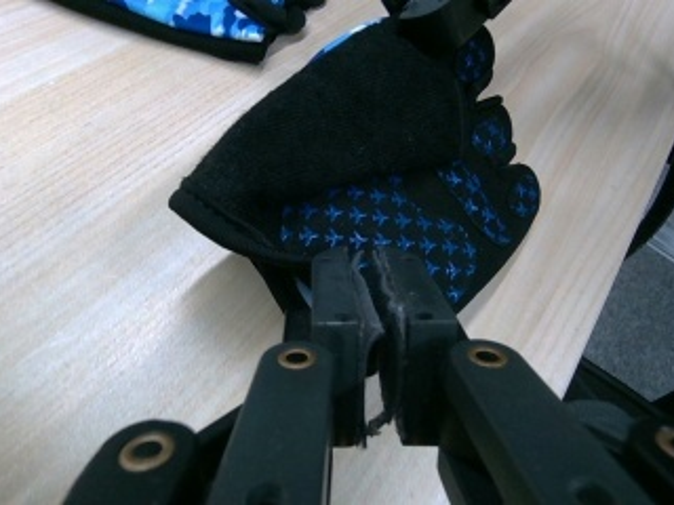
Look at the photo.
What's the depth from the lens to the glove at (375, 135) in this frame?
11.1 cm
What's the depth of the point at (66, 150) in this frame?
13.8 cm
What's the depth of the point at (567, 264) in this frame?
16.3 cm
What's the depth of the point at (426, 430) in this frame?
7.0 cm
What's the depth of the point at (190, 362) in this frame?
11.7 cm
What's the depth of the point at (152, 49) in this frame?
16.7 cm
